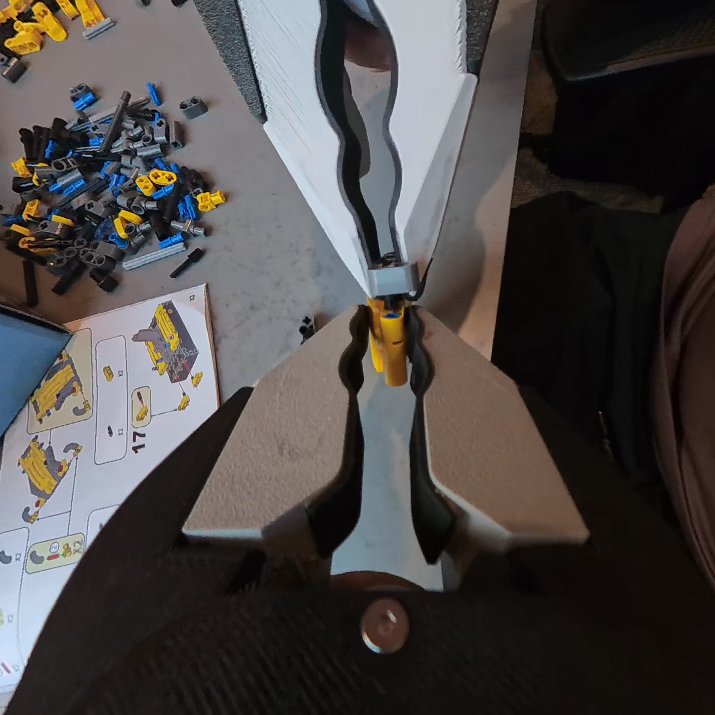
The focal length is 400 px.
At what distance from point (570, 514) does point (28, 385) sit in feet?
0.91

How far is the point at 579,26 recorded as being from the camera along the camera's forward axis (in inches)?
8.96

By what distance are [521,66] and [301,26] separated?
186 mm

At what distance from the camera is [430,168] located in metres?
0.11

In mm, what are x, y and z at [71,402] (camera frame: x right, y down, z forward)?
(-158, 25, 238)

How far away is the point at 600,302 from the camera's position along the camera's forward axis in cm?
25.2

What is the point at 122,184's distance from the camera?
0.843 feet

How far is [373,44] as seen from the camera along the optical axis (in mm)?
149

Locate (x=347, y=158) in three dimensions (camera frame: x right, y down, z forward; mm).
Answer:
(-2, -61, 121)

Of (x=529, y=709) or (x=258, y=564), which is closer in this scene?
(x=529, y=709)

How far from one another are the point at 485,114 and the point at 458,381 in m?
0.21

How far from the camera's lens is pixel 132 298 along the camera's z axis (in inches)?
9.80

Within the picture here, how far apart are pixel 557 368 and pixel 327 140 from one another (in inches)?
8.64

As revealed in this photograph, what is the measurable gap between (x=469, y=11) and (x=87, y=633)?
144 millimetres

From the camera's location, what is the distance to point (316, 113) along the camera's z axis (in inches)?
4.57

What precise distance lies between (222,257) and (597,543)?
23.4 centimetres

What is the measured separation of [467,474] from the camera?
0.239 feet

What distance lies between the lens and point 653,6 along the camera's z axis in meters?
0.22

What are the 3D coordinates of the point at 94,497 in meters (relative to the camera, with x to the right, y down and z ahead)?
(-0.132, 0.070, 0.216)
